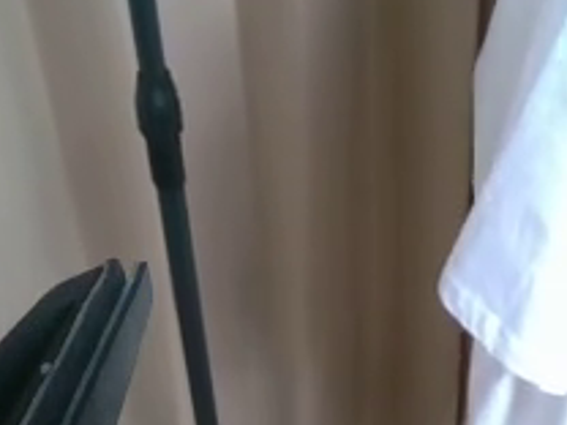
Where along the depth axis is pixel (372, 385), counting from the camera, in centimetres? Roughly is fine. Somewhere near 128 cm.
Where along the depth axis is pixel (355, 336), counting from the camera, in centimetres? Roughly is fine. Somewhere near 123 cm.
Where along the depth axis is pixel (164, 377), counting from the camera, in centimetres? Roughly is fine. Somewhere near 126 cm.
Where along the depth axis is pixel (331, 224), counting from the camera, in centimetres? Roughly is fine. Somewhere near 112 cm.
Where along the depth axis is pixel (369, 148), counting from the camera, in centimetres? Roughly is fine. Somewhere near 108 cm.
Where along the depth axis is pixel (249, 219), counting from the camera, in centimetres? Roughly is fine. Somewhere near 113 cm.
